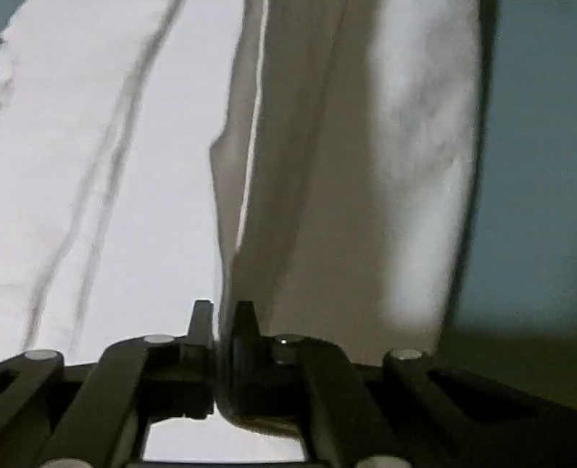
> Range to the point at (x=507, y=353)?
19.1 centimeters
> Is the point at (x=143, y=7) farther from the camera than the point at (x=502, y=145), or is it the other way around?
the point at (x=143, y=7)
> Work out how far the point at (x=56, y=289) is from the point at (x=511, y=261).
24.0 centimeters
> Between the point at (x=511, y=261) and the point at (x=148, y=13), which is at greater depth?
the point at (x=148, y=13)
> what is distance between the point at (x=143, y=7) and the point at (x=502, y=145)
25.3 centimeters
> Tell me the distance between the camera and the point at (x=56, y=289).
29.4 centimeters
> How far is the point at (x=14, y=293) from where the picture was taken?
30.9 centimeters
